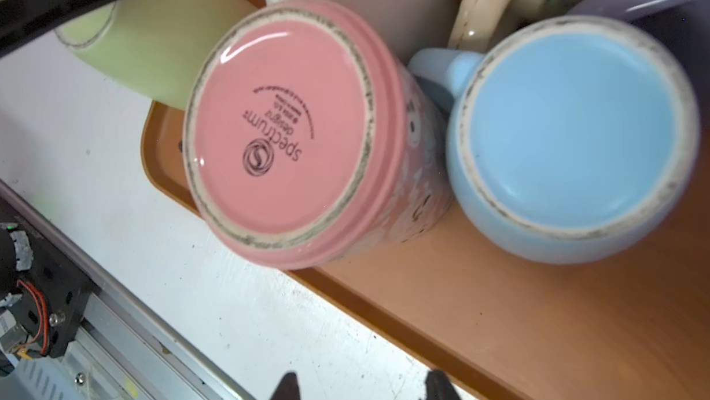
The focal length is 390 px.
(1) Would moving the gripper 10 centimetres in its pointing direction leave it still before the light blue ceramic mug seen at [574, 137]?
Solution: No.
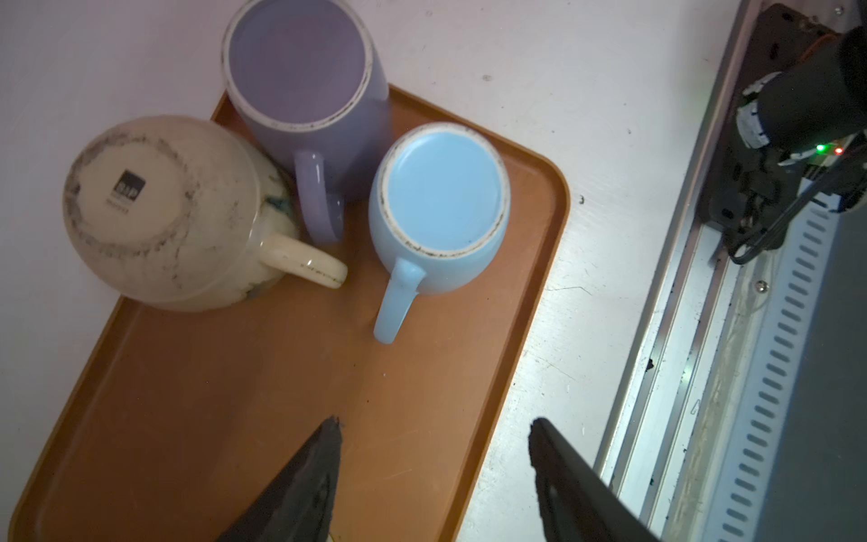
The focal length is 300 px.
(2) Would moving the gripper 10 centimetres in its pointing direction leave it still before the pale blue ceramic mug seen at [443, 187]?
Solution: No.
